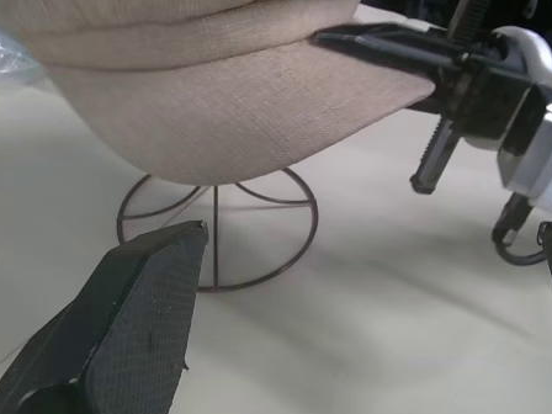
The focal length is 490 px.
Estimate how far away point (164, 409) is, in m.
0.078
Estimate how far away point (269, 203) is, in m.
0.387
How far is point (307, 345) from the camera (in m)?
0.300
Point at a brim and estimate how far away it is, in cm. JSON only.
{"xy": [237, 118], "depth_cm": 18.7}
